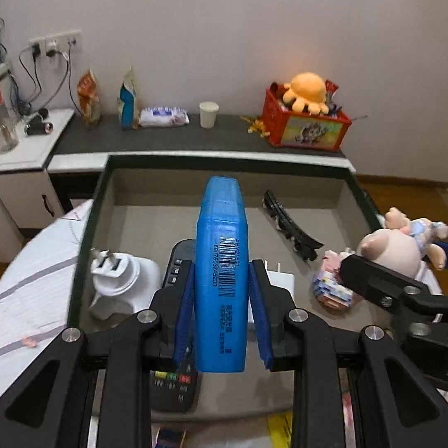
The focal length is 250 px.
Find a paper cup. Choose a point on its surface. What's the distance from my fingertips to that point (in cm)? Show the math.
Where the fingertips would meet: at (218, 268), depth ~ 13.1 cm
Paper cup: at (208, 108), depth ~ 92.7 cm
Forward = object depth - fingertip depth = 92.7 - 13.1 = 79.6 cm
Right of the fingertips ~ -4.2 cm
Down from the fingertips ~ -39.2 cm
Straight-line distance = sqrt(forward**2 + right**2 + down**2) = sqrt(79.6**2 + (-4.2)**2 + (-39.2)**2) = 88.8 cm
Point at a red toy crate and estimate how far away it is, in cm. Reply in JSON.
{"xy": [302, 130], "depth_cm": 91.3}
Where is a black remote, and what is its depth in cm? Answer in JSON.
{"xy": [171, 389], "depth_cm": 13.9}
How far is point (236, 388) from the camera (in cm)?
16.0
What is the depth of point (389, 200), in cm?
147.7
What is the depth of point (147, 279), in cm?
17.7
